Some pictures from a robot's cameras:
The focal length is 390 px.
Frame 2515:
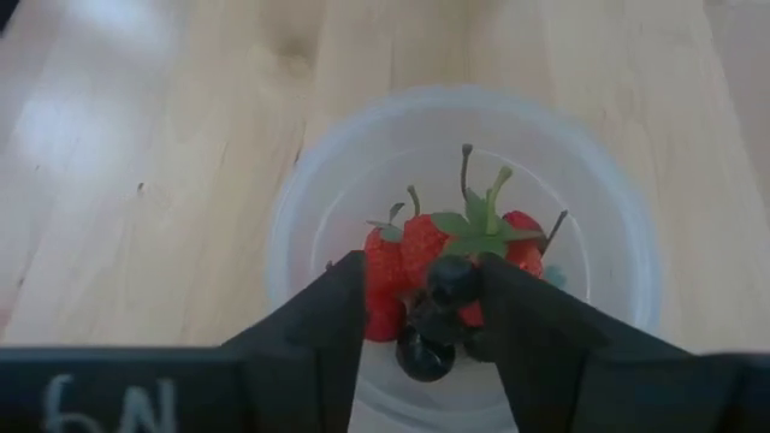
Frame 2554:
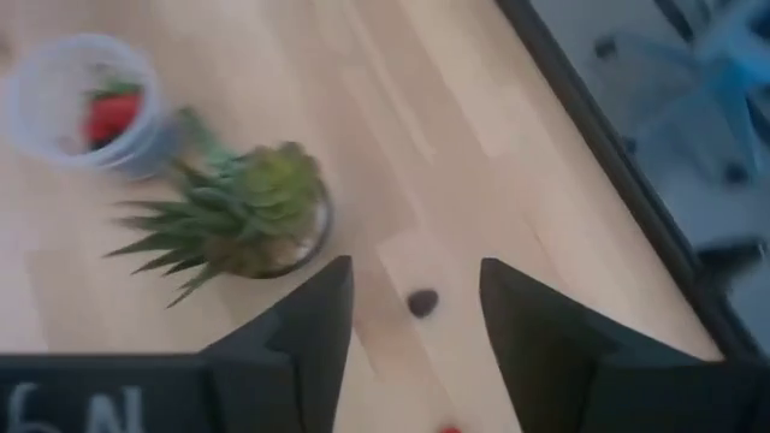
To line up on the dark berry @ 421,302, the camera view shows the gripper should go down.
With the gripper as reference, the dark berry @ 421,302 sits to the right.
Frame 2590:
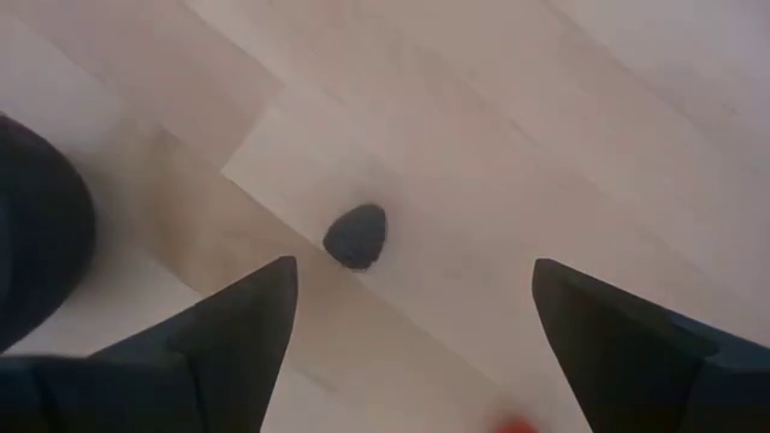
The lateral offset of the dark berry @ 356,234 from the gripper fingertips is two centimetres left.
